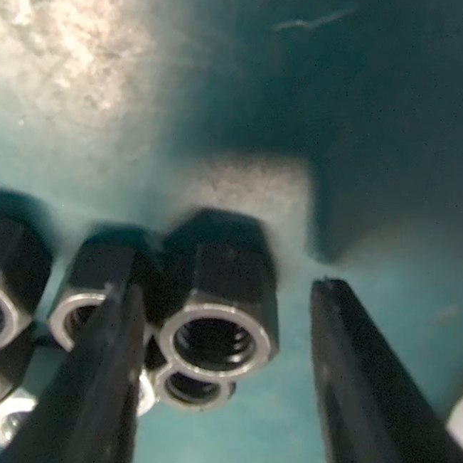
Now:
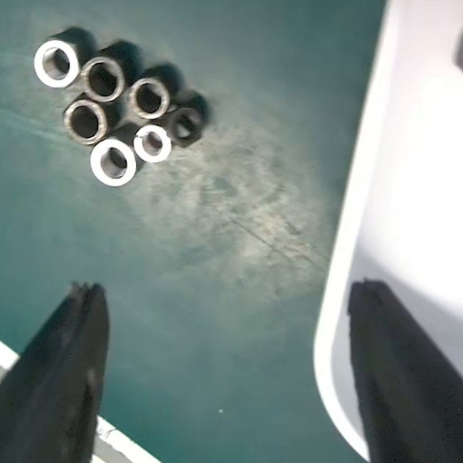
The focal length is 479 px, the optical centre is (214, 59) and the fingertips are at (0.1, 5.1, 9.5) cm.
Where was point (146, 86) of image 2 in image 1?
[88, 307]
